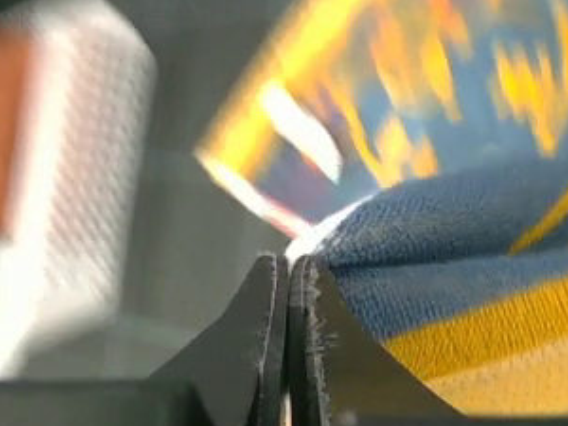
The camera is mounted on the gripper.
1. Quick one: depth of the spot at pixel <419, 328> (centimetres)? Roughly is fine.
16
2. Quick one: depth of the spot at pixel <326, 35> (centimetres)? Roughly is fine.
43
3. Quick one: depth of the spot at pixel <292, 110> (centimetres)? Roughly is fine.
43
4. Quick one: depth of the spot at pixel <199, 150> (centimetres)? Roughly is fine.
49
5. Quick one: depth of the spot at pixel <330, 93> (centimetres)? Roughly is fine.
42
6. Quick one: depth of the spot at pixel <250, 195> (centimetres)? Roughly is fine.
44
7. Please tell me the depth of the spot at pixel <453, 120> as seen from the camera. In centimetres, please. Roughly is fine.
37
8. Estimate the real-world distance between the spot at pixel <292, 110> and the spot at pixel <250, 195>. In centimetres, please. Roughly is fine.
6
